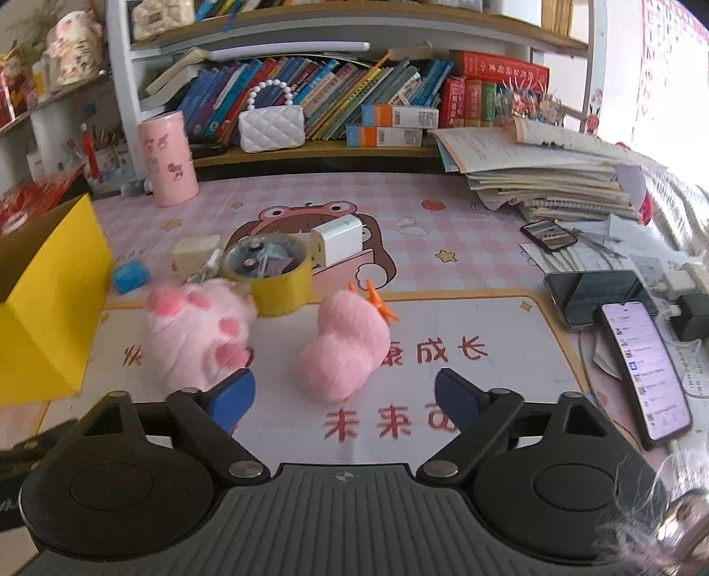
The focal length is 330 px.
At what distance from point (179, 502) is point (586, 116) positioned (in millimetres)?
771

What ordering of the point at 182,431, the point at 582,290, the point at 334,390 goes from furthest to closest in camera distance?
the point at 582,290, the point at 334,390, the point at 182,431

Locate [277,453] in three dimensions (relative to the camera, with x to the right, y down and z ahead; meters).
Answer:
(-0.045, 0.108, 0.203)

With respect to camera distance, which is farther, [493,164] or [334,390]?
[493,164]

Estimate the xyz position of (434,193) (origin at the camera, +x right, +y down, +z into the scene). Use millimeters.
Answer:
(149, -165, 509)

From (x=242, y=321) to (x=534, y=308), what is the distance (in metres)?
0.277

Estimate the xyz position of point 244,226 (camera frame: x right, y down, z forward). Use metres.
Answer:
(-0.137, -0.095, 0.439)

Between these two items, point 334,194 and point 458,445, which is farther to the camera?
point 334,194

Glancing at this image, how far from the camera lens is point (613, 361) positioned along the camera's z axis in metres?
0.231

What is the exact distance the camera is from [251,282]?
0.917 feet

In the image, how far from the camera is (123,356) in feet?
0.866

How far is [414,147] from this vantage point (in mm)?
582

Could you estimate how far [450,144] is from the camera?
435mm

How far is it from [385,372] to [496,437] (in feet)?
0.623

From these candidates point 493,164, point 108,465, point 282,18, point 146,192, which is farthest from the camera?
point 146,192

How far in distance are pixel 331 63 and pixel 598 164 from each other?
50.0 cm

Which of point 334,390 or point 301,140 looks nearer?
point 334,390

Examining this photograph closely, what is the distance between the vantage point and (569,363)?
0.802ft

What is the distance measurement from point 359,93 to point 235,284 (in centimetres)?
50.4

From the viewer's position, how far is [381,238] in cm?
40.3

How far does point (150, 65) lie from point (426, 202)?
0.684 metres

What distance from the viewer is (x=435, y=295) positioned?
1.051ft

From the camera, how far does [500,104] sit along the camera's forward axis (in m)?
0.527
